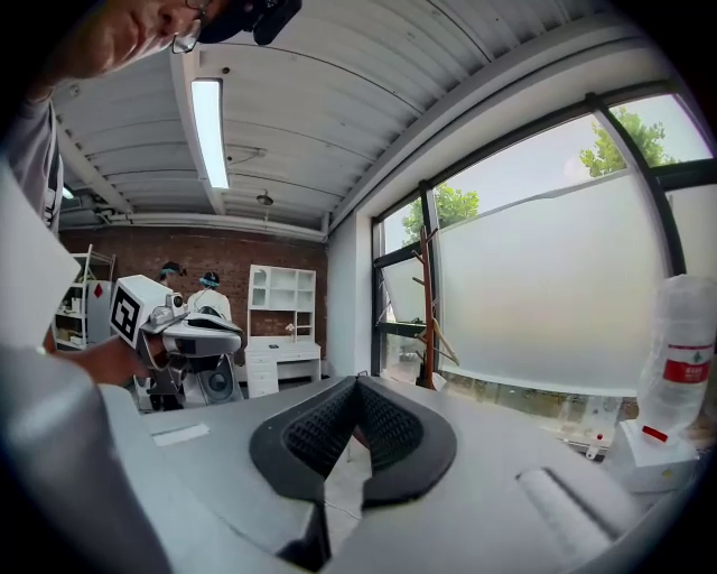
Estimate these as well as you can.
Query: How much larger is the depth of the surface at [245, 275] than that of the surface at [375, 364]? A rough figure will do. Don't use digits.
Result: Thirty-five centimetres.
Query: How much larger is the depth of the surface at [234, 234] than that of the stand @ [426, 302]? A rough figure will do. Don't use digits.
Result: One hundred sixty-four centimetres.
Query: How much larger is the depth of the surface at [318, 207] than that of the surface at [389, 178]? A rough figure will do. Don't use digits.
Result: One hundred one centimetres.
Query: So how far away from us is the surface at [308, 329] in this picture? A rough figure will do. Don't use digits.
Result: Two hundred seventy-seven centimetres.
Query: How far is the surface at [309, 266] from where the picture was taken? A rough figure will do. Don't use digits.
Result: Three hundred three centimetres.
